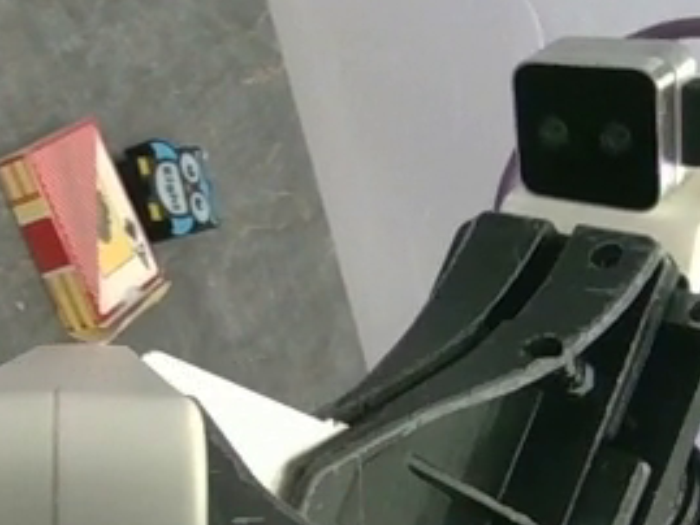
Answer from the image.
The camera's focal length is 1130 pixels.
### is the spot at pixel (100, 35) nearer to camera compared to the spot at pixel (3, 175)
(yes/no)
No.

### is the spot at pixel (698, 398) nearer to camera compared to the spot at pixel (409, 235)
(yes/no)
Yes.

### is the spot at pixel (412, 178) nearer to camera compared to the spot at pixel (539, 305)
(yes/no)
No.

### What distance separates the spot at pixel (631, 261) from the camera, in meters? Digits only.
0.292

### How long would a straight line from the spot at pixel (412, 178) to the spot at pixel (409, 235) be, in meters? Digits only.
0.041

